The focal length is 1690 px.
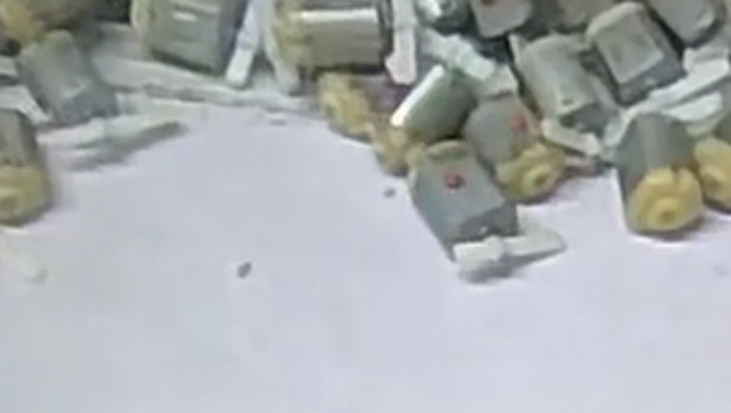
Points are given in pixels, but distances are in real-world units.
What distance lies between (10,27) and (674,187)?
6.87 inches

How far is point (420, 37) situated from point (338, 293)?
0.073 metres

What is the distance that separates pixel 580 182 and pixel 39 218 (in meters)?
0.135

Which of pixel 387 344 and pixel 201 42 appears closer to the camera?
pixel 387 344

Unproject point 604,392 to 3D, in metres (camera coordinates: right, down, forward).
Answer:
(0.055, 0.043, 0.390)

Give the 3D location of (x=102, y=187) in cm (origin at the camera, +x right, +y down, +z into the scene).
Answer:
(-6.6, -0.5, 43.3)

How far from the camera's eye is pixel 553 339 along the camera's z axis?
0.399 m

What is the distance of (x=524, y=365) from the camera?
39.4 centimetres

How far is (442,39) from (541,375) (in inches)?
3.85

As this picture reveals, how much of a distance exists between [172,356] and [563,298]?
94 millimetres

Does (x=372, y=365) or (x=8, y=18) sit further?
(x=8, y=18)

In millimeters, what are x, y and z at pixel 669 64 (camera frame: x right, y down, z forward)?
(78, -37, 436)

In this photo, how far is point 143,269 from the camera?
0.415 metres

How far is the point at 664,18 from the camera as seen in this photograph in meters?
0.447

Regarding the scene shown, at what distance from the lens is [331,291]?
410mm

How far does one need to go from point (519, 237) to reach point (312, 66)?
71 millimetres

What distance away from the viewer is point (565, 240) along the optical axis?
1.378ft

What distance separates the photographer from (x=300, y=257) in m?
0.419

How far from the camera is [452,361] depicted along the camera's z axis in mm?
396

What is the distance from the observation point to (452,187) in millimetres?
414
